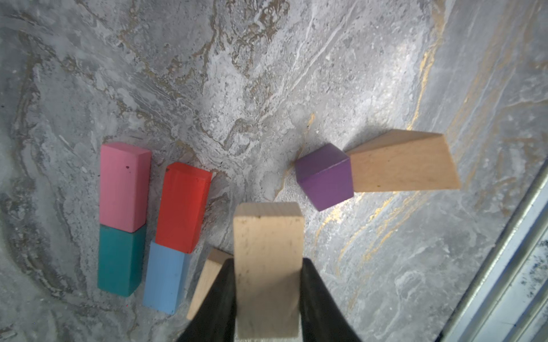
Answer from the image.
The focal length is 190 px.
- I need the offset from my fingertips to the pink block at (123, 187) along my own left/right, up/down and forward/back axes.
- 10.6 centimetres left, 1.0 centimetres up, 5.4 centimetres forward.
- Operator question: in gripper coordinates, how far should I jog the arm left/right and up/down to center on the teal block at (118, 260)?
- 12.1 centimetres left, 4.8 centimetres down.
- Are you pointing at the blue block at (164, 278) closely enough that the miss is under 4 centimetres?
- No.
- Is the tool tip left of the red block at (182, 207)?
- No.
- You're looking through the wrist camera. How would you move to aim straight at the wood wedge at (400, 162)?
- 7.2 centimetres right, 4.0 centimetres up.
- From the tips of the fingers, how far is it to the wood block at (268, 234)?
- Around 2.8 centimetres.
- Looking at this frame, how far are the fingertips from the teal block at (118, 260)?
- Around 13.7 centimetres.
